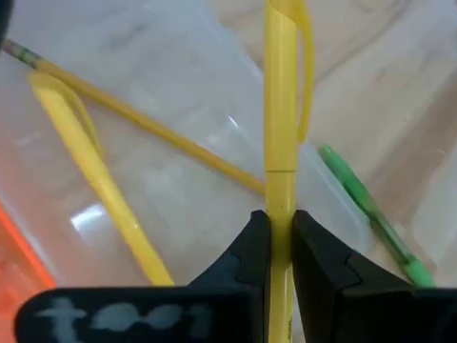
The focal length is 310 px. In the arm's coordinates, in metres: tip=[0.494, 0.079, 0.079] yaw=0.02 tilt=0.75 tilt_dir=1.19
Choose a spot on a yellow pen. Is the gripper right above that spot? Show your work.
Yellow pen: pixel (280, 114)
Going straight down, the gripper lands at: (229, 248)
Error right in the image: about -0.010 m (measured parallel to the ground, though from here the point appears right of the landing spot)
Error up in the image: about 0.031 m
Image right, in the arm's axes = (cos(yaw), sin(yaw)) = (cos(0.02), sin(0.02)) = (1.000, 0.020)
Image up, in the arm's axes = (-sin(yaw), cos(yaw)) = (-0.020, 1.000)
Move = error right * image right + error up * image up = -0.010 * (1.000, 0.020) + 0.031 * (-0.020, 1.000) = (-0.011, 0.031) m
Target = tip + move = (0.494, 0.079) + (-0.011, 0.031) = (0.483, 0.110) m
Distance to move = sqrt((-0.011)^2 + 0.031^2) = 0.033 m
Lined up (within 0.02 m)? 0.033 >= 0.02, so no
